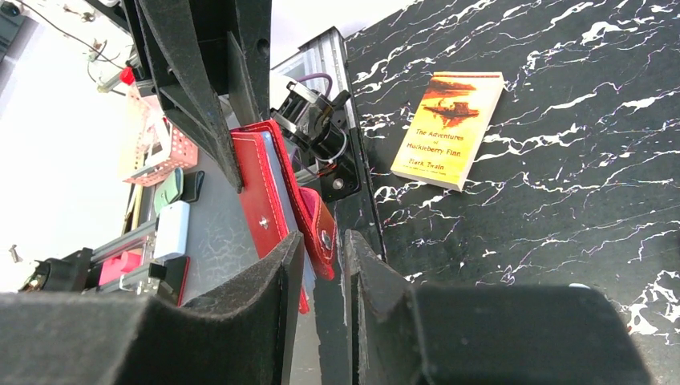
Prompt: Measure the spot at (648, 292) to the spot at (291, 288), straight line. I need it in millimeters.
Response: My estimate is 387 mm.

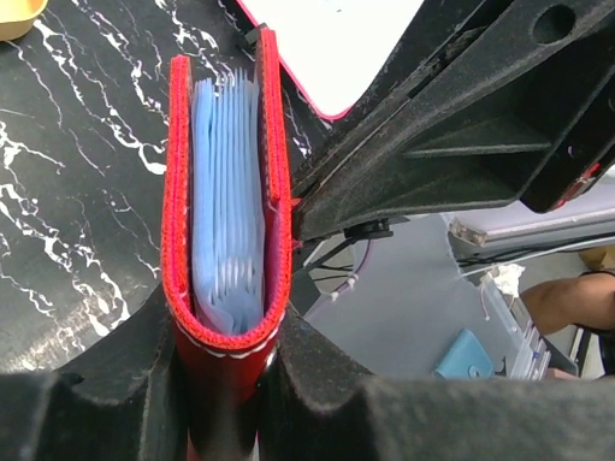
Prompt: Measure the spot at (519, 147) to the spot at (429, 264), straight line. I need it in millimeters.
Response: My estimate is 676 mm.

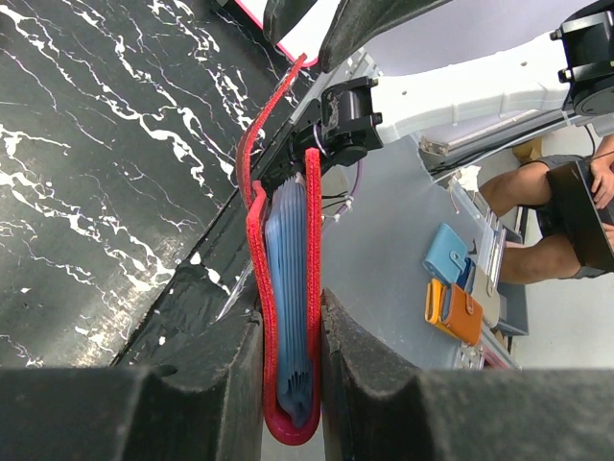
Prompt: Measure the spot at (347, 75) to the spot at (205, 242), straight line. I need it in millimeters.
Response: My estimate is 415 mm.

